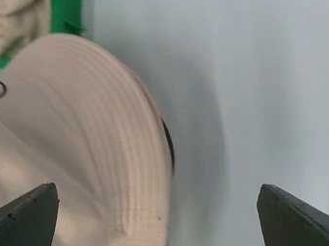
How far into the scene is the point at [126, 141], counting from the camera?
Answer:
28.1 centimeters
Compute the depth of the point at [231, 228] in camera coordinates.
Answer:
39.1 centimeters
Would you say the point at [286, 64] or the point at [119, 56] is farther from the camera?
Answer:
The point at [119, 56]
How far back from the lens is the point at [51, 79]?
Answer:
28.2 centimeters
